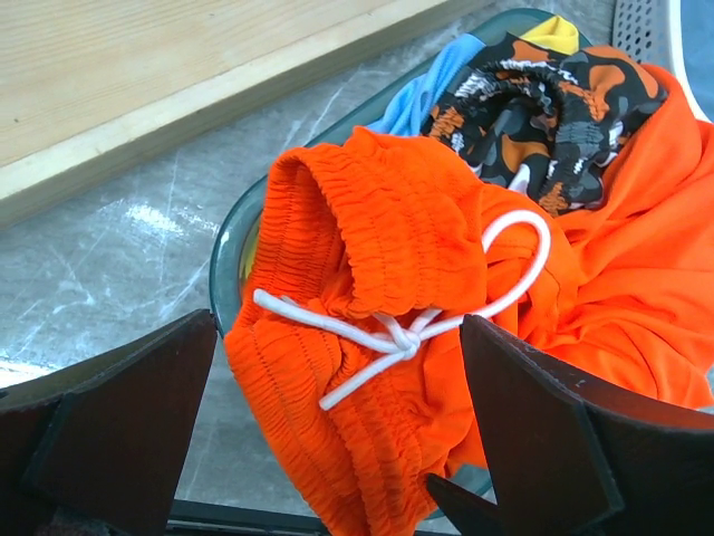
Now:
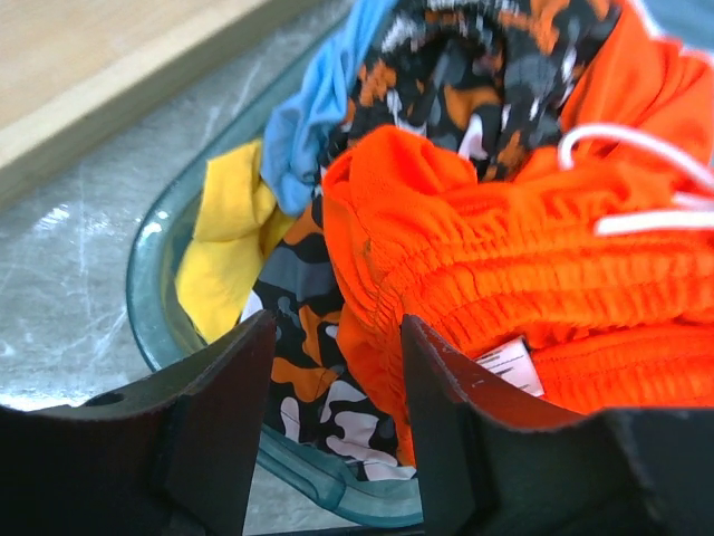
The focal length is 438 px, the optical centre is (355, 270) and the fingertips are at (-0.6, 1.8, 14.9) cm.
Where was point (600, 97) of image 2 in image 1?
[639, 164]
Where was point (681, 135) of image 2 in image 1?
[709, 209]
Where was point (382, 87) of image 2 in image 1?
[449, 128]
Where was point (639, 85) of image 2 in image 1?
[679, 158]
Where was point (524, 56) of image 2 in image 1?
[577, 120]
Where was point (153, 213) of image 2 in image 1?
[236, 205]
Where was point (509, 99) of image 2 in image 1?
[557, 155]
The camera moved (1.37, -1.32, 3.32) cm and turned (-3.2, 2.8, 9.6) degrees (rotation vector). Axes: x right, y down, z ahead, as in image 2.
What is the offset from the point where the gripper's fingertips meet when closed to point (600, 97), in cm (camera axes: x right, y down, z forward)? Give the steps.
Same point in image 1: (639, 164)
Lens distortion: small
Corrected for the turn = (639, 164) rotated by (3.2, -2.8, -9.6) degrees = (591, 97)
Parallax in x = 591 - 600 = -9 px, too small to triangulate
Estimated depth ~ 23.0 cm
Right of the camera ~ 13.1 cm
Down from the camera ~ -9.2 cm
Offset = (right, down, depth) - fingertips = (13.1, -9.2, 23.0) - (-0.6, 1.8, 14.9) = (13.7, -11.0, 8.1) cm
Would closing now pinch that exact spot? no
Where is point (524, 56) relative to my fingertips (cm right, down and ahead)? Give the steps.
Same point in image 1: (577, 120)
Lens distortion: small
Corrected for the turn = (577, 120) rotated by (3.2, -2.8, -9.6) degrees = (526, 62)
Parallax in y = 62 - 56 = 6 px, too small to triangulate
Estimated depth ~ 19.5 cm
Right of the camera ~ 7.6 cm
Down from the camera ~ -9.7 cm
Offset = (right, down, depth) - fingertips = (7.6, -9.7, 19.5) - (-0.6, 1.8, 14.9) = (8.2, -11.5, 4.6) cm
Would closing now pinch that exact spot? no
